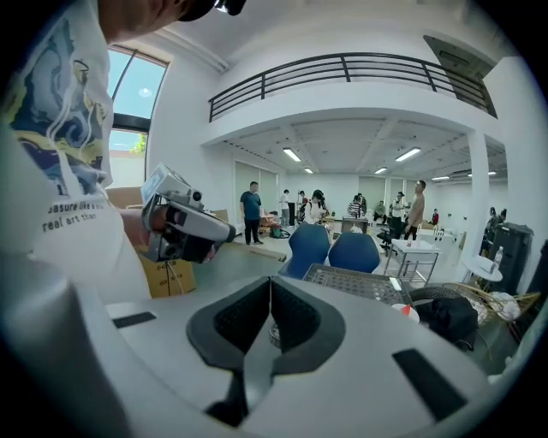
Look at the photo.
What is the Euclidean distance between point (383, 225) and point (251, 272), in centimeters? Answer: Around 670.3 cm.
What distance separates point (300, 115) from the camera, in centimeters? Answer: 172.6 cm, roughly.
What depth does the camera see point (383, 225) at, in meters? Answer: 5.302 m or so.
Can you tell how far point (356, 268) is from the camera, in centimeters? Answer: Around 97.8 cm.
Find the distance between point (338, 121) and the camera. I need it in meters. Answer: The camera is 2.093 m from point (338, 121).
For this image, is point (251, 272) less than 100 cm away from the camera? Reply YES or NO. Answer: NO
